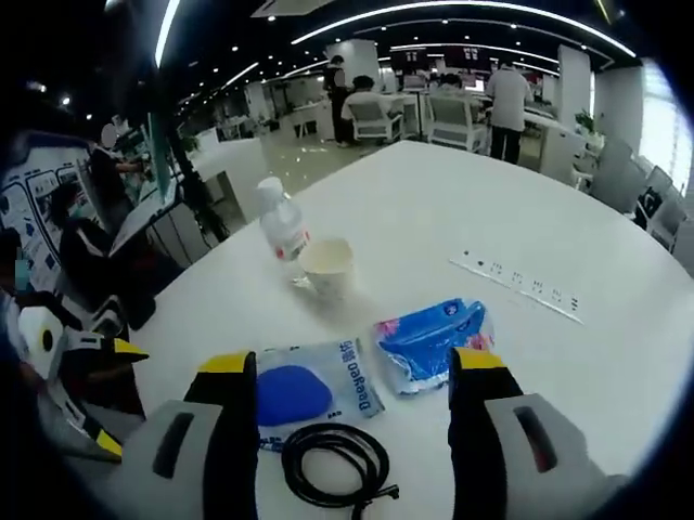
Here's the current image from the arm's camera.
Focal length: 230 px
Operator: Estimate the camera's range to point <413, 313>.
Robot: 29 cm
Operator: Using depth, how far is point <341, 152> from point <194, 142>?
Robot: 216 cm
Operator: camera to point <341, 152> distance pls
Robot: 330 cm
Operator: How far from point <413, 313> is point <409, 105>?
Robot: 357 cm
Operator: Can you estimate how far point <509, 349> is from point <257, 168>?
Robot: 207 cm
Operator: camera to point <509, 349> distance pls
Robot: 23 cm
